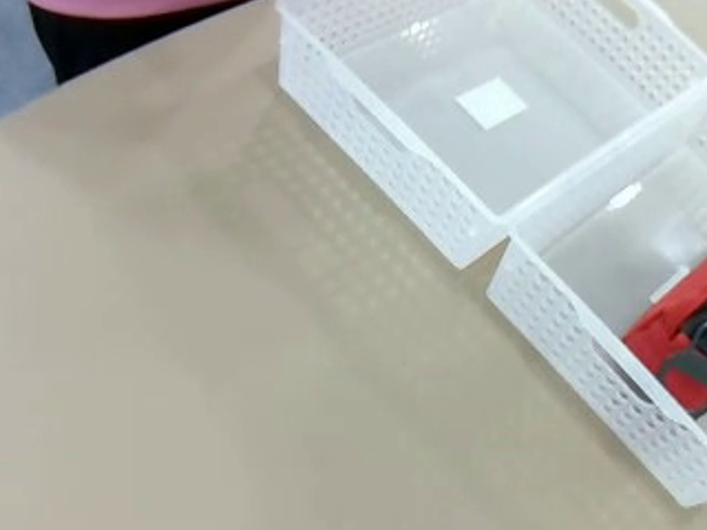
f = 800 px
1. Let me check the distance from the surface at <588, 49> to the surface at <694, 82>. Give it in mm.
100 millimeters.
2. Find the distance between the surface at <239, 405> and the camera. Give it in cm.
44.3 centimeters.
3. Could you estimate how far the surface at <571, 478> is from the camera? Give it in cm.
46.1 centimeters.
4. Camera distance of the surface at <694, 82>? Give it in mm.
615 millimeters.
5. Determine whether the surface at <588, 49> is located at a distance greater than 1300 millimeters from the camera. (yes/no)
No.
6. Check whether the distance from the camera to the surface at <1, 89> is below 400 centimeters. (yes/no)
Yes.
